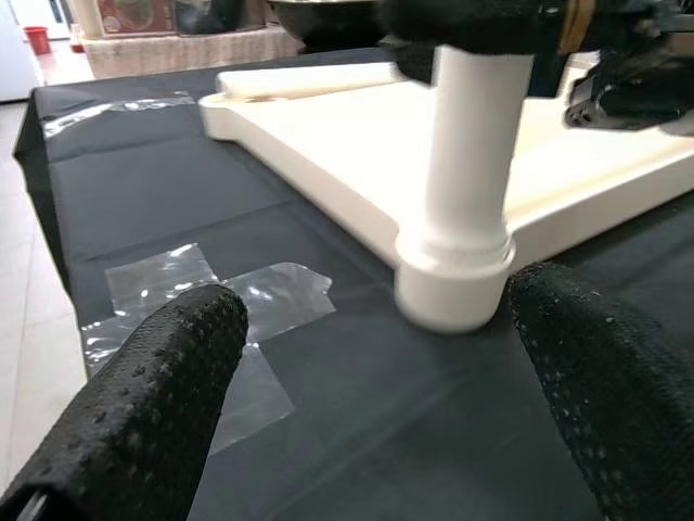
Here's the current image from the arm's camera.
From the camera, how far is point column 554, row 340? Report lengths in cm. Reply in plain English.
In camera coordinates, point column 554, row 340 has a depth of 8.4 cm.
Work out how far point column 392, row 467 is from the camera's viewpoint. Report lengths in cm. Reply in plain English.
The range from the camera to point column 392, row 467 is 15.8 cm.
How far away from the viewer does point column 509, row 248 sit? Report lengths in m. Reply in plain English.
In camera coordinates, point column 509, row 248 has a depth of 0.201 m.
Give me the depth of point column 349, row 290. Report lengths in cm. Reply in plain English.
The camera is separated from point column 349, row 290 by 24.5 cm.
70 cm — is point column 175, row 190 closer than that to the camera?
Yep.
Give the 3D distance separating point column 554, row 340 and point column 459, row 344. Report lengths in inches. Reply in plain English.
As the crow flies, point column 554, row 340 to point column 459, row 344 is 5.0 in.
